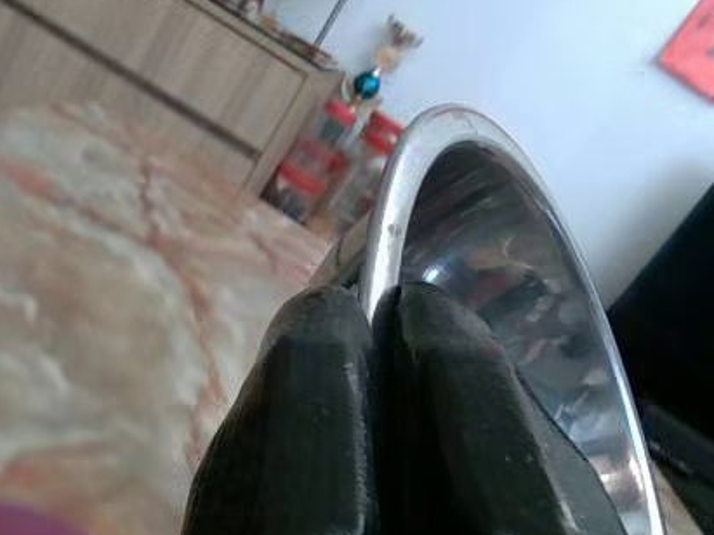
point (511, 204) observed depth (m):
0.186
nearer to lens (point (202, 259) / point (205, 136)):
point (202, 259)
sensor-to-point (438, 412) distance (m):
0.067
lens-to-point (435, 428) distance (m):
0.066
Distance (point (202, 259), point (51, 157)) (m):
0.169
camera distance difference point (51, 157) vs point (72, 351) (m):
0.235
